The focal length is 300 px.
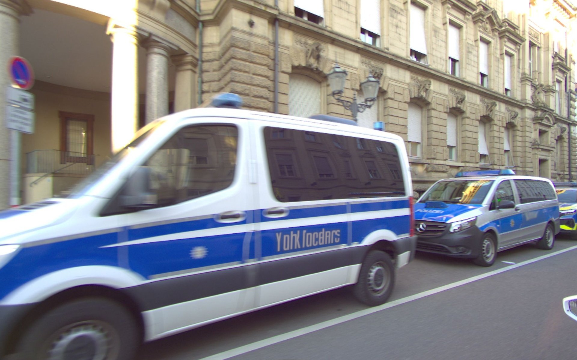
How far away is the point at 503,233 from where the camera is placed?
6497 mm

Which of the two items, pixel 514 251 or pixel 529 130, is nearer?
pixel 514 251

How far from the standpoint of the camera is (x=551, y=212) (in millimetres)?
8028

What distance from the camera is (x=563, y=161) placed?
90.0ft

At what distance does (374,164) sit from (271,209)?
5.80 feet

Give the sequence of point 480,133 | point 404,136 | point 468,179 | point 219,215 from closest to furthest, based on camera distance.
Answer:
1. point 219,215
2. point 468,179
3. point 404,136
4. point 480,133

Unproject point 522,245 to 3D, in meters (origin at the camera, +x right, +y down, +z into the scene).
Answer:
(6.07, 1.60, 7.74)

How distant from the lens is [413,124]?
15.9 m

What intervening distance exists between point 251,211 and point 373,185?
6.76ft

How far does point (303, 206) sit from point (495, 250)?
6336mm

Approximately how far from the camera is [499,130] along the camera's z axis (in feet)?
66.6

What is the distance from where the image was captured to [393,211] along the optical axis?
4103mm

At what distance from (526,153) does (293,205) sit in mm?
26046

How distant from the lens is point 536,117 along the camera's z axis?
22.2m

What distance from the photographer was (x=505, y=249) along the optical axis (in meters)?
7.20

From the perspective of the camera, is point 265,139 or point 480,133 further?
point 480,133

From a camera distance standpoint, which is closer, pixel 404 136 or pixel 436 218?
pixel 436 218

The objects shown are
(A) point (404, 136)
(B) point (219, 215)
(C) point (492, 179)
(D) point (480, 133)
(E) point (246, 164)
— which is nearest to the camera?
(B) point (219, 215)

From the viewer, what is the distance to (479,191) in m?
6.17

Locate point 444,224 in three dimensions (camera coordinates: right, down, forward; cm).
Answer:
(312, 83, 602)

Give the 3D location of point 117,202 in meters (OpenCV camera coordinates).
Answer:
(-1.30, 0.15, 2.22)

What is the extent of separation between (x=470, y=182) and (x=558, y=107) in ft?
95.0

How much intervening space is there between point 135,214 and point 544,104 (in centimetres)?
3066
